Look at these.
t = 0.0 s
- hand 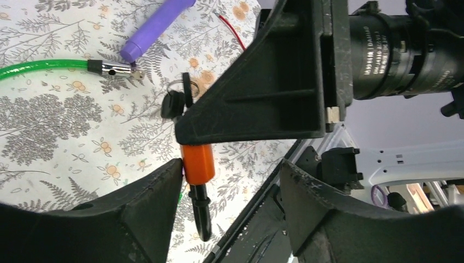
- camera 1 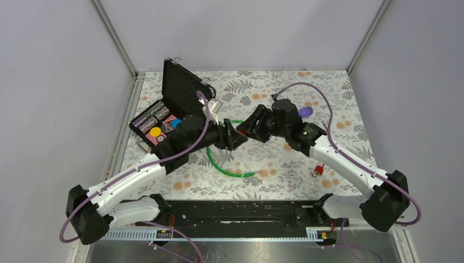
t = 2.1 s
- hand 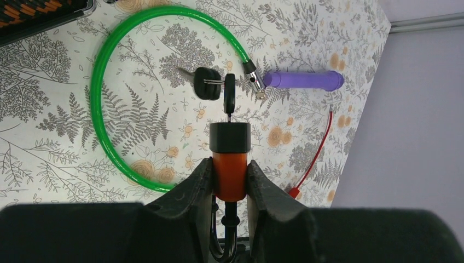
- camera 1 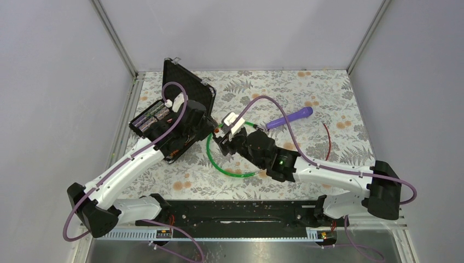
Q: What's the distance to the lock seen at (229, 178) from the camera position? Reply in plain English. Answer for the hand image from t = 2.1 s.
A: 12.7 centimeters, roughly.
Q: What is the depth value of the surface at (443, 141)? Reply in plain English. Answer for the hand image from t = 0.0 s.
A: Estimated at 61.2 centimeters.
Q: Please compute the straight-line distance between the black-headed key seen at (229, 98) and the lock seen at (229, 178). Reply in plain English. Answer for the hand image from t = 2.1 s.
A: Roughly 4.7 centimeters.
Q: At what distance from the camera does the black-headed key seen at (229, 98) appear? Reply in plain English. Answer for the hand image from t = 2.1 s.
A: The depth is 14.1 centimeters.
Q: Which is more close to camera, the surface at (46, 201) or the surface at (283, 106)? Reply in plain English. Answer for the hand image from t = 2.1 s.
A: The surface at (46, 201) sits closer.
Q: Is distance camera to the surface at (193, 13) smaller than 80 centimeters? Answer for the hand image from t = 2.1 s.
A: Yes
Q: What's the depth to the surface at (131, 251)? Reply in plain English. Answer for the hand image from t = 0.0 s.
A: It's roughly 7.5 centimeters from the lens.
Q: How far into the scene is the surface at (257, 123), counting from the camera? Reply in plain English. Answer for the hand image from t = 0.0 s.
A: Depth: 13.1 centimeters.
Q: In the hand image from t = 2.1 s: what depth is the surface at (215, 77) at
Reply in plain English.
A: Its depth is about 15.0 centimeters.
